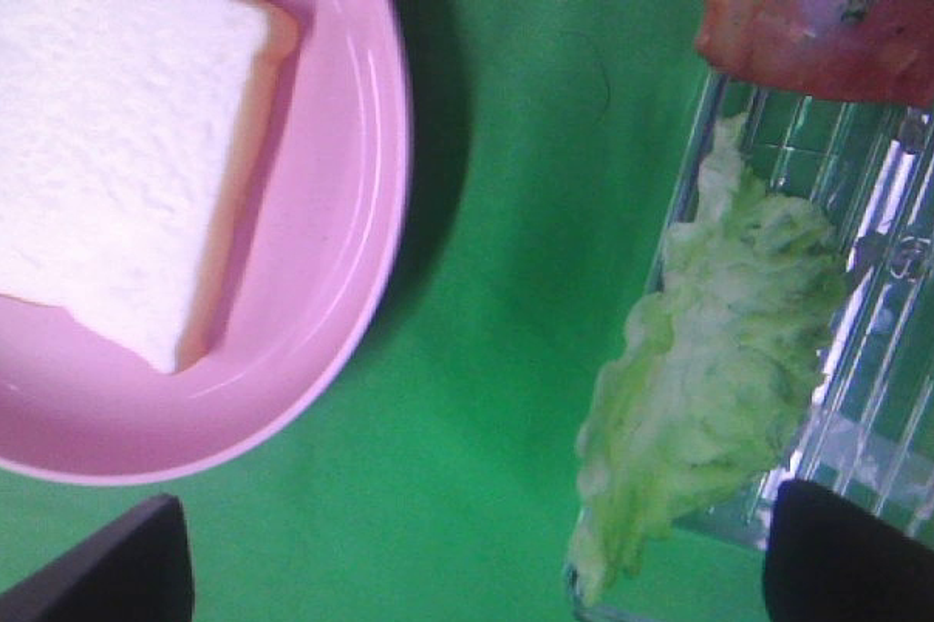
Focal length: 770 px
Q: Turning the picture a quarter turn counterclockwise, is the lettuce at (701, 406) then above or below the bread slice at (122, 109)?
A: above
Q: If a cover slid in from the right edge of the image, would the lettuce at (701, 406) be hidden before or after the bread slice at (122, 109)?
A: before
